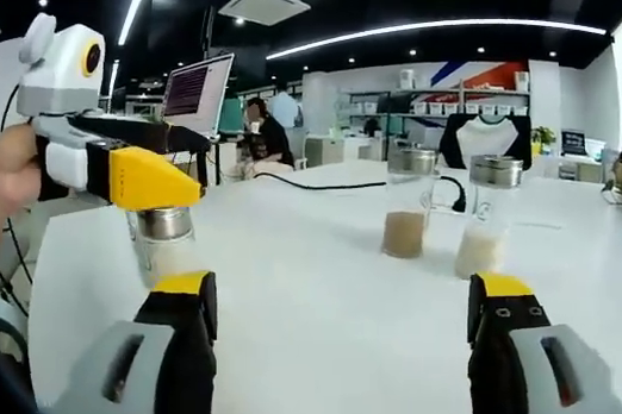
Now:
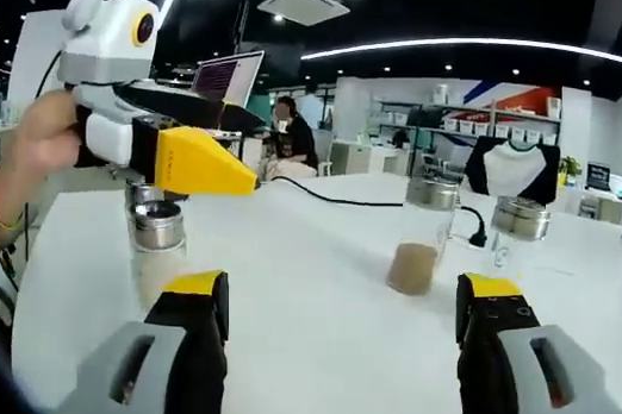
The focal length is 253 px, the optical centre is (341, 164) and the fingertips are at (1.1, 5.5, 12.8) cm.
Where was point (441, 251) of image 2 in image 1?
[427, 218]
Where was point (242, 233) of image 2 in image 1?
[235, 226]
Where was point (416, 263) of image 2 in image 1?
[406, 231]
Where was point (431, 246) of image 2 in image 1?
[417, 212]
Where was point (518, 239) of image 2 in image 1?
[497, 188]
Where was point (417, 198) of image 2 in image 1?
[398, 165]
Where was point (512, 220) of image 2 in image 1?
[489, 172]
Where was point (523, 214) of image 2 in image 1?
[499, 166]
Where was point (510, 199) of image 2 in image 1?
[485, 156]
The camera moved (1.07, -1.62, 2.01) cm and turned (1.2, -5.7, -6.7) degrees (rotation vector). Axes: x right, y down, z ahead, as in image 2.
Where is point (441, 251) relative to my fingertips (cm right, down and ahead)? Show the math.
In image 1: (427, 218)
Lens distortion: too large to triangulate
Depth ≈ 23.5 cm
Right of the camera ≈ 10.4 cm
Down from the camera ≈ 9.1 cm
Offset = (right, down, depth) - fingertips = (10.4, 9.1, 23.5) - (1.1, 5.5, 12.8) = (9.3, 3.6, 10.7) cm
Would the fingertips close on that exact spot? no
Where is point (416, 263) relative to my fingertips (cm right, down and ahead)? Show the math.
In image 1: (406, 231)
Lens distortion: too large to triangulate
Depth ≈ 23.2 cm
Right of the camera ≈ 7.6 cm
Down from the camera ≈ 10.0 cm
Offset = (right, down, depth) - fingertips = (7.6, 10.0, 23.2) - (1.1, 5.5, 12.8) = (6.5, 4.5, 10.4) cm
Would the fingertips close on that exact spot? no
